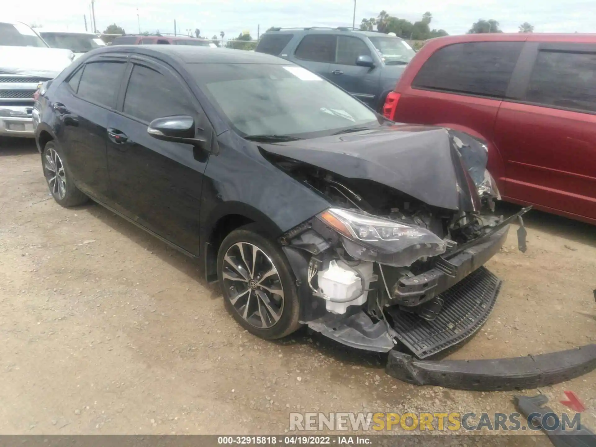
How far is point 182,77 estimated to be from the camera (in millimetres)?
3354

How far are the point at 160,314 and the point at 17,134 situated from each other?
572 centimetres

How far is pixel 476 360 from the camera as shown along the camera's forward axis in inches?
105

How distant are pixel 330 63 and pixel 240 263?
6.40 m

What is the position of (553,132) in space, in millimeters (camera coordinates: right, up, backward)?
(2381, 854, -4426)

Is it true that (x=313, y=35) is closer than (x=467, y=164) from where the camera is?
No

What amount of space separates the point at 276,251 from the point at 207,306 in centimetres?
98

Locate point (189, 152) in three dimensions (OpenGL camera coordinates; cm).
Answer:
(-74, 48, -322)

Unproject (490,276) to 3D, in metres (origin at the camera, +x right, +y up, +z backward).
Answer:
(1.40, -0.39, -3.44)

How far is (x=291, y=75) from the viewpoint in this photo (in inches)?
153

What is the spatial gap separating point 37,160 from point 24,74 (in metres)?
1.53

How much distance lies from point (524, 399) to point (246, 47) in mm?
23600

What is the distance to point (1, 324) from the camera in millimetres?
3119

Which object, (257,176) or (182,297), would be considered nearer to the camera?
(257,176)

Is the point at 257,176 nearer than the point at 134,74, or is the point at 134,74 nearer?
the point at 257,176

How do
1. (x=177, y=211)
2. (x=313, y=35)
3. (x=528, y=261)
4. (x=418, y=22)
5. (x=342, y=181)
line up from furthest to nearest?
1. (x=418, y=22)
2. (x=313, y=35)
3. (x=528, y=261)
4. (x=177, y=211)
5. (x=342, y=181)

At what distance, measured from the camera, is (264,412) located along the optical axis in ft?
8.13

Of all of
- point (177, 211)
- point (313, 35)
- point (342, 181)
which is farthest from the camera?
point (313, 35)

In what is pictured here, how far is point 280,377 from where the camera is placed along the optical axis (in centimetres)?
273

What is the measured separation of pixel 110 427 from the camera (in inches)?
93.0

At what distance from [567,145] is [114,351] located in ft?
13.7

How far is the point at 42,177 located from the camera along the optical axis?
622cm

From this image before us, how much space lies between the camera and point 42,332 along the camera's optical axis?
3059 mm
